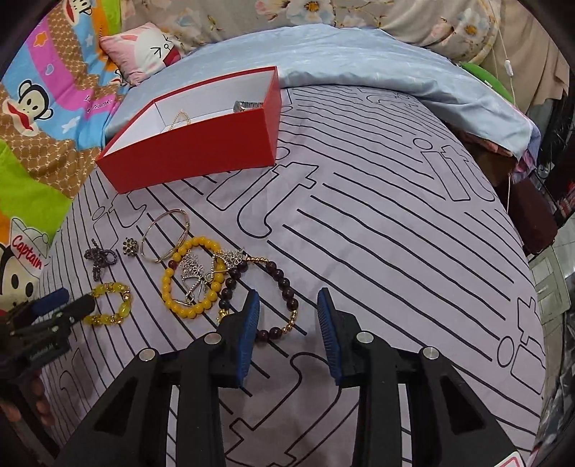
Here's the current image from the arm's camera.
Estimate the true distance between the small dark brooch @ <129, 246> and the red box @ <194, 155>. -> 11 cm
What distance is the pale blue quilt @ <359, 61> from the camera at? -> 35 cm
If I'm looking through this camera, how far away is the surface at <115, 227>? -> 21 cm
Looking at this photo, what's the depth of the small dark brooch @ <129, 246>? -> 18 cm
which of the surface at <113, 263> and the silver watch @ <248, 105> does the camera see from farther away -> the silver watch @ <248, 105>
